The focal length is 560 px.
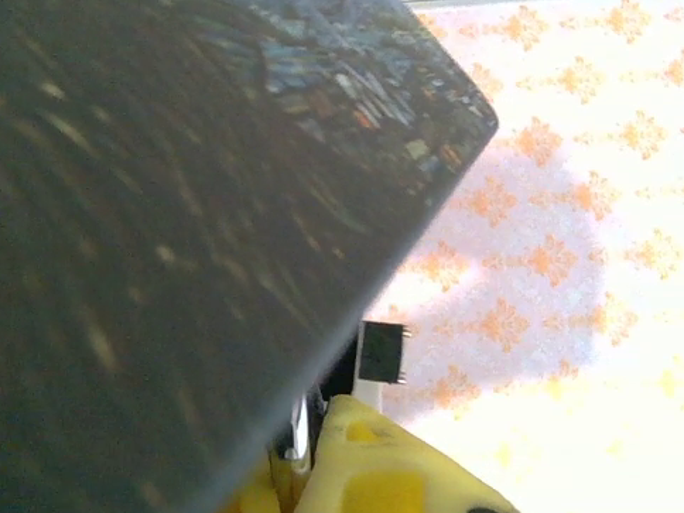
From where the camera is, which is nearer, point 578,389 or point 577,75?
point 578,389

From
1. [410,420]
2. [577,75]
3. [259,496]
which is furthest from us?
[577,75]

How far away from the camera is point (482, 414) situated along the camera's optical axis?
0.636 m

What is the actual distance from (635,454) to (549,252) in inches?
9.27

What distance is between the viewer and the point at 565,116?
0.679 meters

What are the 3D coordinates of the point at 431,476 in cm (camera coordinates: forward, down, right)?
(7.2, 2.8, 1.1)

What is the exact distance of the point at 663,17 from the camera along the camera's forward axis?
0.694 meters

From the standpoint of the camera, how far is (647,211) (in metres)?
0.668

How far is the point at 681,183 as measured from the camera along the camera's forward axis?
67.2 cm

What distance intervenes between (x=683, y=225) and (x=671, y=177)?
0.188ft

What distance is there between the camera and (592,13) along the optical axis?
69.2cm

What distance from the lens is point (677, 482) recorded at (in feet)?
2.069

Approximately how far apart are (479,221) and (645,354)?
0.760 feet

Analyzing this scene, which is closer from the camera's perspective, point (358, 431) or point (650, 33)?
point (358, 431)

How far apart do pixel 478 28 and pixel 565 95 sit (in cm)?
13.2

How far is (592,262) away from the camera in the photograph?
66.0 centimetres

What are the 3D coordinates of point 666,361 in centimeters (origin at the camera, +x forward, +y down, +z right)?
(64.7, 11.5, 35.8)

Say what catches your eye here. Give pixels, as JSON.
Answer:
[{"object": "padlock", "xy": [311, 427]}]
